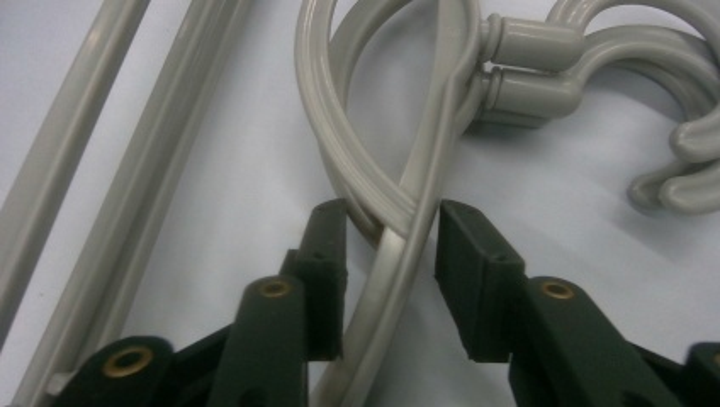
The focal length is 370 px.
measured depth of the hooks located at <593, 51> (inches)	4.8
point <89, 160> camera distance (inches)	5.9
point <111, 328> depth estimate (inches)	4.2
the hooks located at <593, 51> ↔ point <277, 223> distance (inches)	4.8
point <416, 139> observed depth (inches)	4.2
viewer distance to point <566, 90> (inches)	4.4
